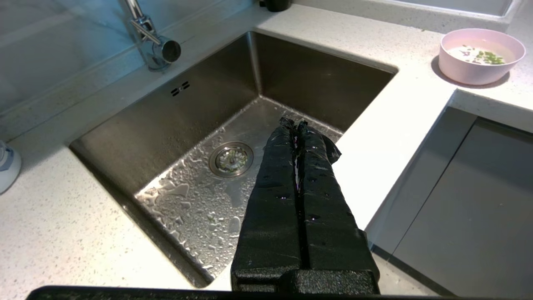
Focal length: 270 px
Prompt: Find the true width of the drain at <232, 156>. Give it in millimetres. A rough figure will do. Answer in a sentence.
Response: It's about 116 millimetres across.

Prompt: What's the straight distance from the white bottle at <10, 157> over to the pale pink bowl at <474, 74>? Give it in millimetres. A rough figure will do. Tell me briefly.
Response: Looks like 774 millimetres.

